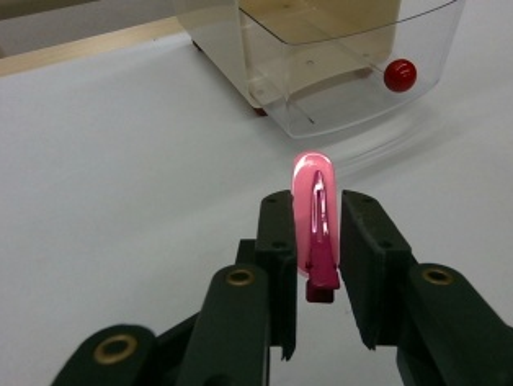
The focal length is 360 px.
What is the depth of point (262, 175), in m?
0.23
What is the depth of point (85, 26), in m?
1.83
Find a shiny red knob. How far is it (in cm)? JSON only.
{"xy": [401, 72], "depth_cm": 18.9}
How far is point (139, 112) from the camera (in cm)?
27.6
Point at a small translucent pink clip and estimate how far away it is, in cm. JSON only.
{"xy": [314, 210], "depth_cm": 10.9}
